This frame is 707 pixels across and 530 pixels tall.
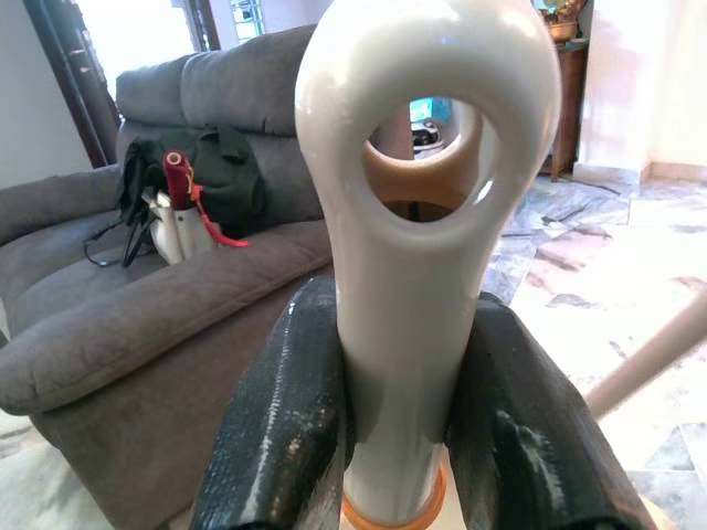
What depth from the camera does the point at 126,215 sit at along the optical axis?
1072 millimetres

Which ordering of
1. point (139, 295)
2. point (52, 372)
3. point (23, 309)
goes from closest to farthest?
point (52, 372) → point (139, 295) → point (23, 309)

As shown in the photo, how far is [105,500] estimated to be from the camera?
75.7 centimetres

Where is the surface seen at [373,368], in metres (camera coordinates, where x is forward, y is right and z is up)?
(0.068, 0.003, -0.016)

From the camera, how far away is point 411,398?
0.235ft

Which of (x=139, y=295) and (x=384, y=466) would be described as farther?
(x=139, y=295)

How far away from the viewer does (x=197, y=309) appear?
781mm

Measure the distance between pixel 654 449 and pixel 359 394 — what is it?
1.102 m

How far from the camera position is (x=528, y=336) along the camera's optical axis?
0.248 ft

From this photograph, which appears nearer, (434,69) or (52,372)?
(434,69)

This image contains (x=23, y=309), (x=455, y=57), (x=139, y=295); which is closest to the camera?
(x=455, y=57)

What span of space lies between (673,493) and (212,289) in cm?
93.2

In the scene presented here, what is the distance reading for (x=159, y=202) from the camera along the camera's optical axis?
3.227 feet

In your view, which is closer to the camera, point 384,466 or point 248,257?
point 384,466

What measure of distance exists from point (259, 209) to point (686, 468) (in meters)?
0.982

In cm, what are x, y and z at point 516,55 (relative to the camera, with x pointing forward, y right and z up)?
(7.6, 2.7, 3.5)

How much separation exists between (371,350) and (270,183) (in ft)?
2.942

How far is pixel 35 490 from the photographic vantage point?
104.9 centimetres

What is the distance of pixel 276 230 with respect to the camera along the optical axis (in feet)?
2.969

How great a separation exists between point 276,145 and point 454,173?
91.8cm

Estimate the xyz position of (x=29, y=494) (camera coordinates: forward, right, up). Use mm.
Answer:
(1045, -758, -541)

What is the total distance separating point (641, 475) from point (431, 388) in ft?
3.441

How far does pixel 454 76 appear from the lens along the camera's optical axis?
3.00 inches
